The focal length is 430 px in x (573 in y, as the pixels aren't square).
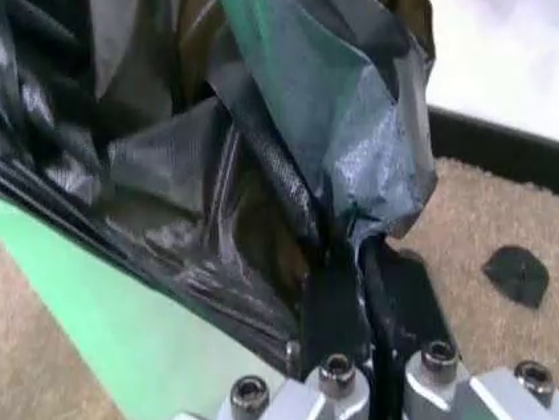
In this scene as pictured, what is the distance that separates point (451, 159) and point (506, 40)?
0.403 ft

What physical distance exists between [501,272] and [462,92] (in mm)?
163

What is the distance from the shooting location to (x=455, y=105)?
1.653 ft

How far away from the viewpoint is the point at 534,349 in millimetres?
379

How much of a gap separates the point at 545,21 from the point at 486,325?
233 millimetres

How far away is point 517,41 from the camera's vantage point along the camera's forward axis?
440 millimetres

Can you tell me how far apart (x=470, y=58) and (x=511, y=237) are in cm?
15.5

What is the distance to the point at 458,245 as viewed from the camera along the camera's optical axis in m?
0.458

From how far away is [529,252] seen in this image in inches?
17.39

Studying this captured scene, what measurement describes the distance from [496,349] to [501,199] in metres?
0.161

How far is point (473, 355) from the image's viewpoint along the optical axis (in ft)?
1.257

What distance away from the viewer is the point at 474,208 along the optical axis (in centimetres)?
48.5

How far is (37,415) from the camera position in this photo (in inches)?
15.46

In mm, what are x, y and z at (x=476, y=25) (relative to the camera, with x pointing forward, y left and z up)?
(452, -208, 146)

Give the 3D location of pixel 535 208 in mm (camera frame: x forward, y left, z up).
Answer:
(477, -296, 2)

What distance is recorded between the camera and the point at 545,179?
0.485m

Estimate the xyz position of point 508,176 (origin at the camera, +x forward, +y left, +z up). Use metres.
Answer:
(0.504, -0.276, 0.030)
